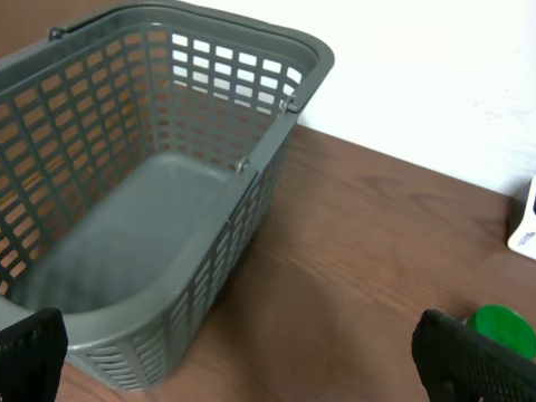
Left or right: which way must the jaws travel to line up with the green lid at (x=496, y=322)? Right
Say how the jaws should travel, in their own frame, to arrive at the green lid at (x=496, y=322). 11.5 inches to the right, 9.0 inches down, 9.2 inches forward
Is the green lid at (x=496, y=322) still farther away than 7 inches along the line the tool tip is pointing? Yep
